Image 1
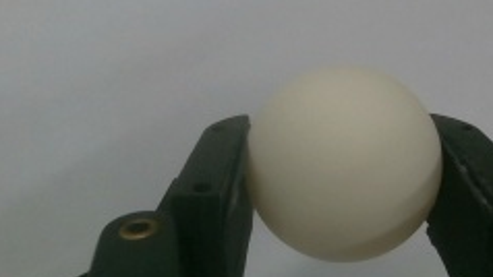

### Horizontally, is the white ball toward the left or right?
right

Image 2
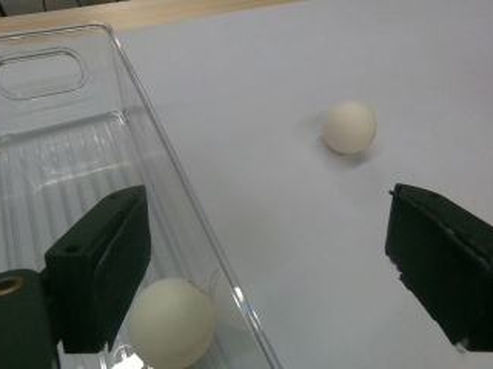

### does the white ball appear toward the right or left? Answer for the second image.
right

